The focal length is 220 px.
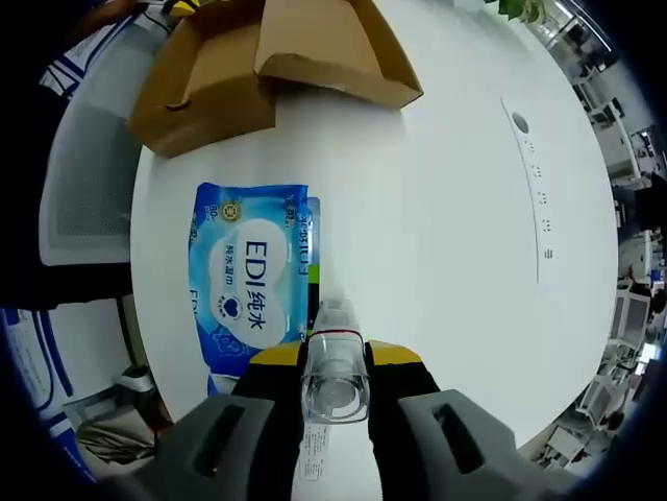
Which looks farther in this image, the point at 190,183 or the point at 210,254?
the point at 190,183

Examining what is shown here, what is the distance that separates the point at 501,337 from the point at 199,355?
37.9cm

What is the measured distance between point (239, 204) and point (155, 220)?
0.496 ft

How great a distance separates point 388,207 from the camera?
0.691ft

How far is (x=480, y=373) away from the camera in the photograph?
0.20 metres

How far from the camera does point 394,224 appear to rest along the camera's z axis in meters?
0.21

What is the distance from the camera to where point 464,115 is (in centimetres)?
21.6

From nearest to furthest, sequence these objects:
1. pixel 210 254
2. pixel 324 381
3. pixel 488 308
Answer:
pixel 324 381
pixel 210 254
pixel 488 308

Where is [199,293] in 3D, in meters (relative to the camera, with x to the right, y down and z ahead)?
(-0.125, 0.043, 0.173)

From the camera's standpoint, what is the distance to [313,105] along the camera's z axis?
0.21 m

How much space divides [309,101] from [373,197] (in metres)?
0.14

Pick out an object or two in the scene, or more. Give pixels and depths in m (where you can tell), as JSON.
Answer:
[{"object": "clear plastic bottle", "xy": [335, 381]}, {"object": "long white strip", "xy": [537, 198]}, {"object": "box", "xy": [271, 63], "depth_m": 0.111}]

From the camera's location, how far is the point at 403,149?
213 millimetres

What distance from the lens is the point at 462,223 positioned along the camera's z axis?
21.0cm

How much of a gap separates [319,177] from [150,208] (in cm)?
22.7

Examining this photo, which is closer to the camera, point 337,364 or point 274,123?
point 337,364

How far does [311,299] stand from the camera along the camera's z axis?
182 mm

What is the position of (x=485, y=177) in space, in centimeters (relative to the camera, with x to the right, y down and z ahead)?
(18.4, -8.4, 21.3)
